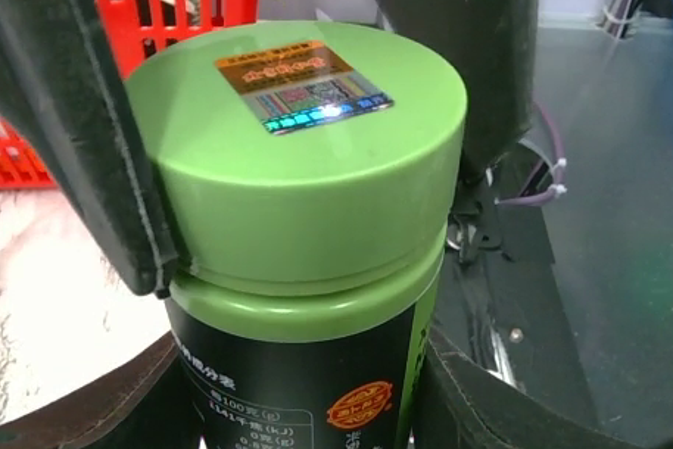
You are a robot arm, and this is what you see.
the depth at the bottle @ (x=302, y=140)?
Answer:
69 mm
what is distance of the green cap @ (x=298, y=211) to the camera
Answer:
65 mm
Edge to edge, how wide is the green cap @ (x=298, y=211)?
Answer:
38 mm
